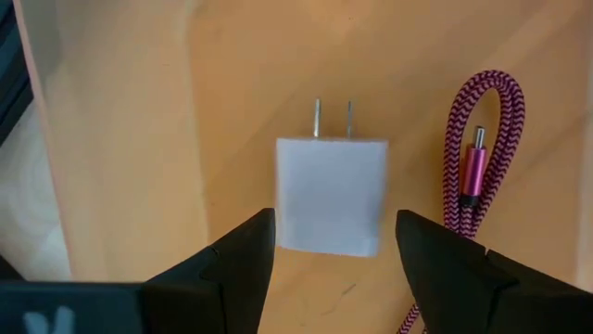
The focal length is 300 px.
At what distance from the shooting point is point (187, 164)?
14.2 cm

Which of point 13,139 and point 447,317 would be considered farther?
point 13,139

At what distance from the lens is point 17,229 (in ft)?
0.55

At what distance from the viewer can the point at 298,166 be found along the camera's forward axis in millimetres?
101

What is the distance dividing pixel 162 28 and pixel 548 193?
0.18m

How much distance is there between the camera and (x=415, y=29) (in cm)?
12.1

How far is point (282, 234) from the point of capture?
107mm

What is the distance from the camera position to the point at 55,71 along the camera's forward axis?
0.475 feet

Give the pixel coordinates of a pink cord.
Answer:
[479,167]

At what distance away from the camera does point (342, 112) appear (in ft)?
0.43

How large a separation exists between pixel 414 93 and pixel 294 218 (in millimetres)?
73

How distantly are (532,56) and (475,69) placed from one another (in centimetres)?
2.1

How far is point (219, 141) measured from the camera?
13.8 centimetres

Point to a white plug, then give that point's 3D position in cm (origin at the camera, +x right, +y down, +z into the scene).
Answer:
(331, 196), at (1.1, 0.9, 10.0)

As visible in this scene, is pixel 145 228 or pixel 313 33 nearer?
pixel 313 33

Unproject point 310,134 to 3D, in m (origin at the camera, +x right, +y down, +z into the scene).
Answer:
(0.005, -0.016, 0.135)

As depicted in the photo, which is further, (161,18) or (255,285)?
(161,18)

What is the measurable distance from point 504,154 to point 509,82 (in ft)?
0.09

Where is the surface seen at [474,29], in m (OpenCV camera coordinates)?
(0.070, -0.056, 0.118)
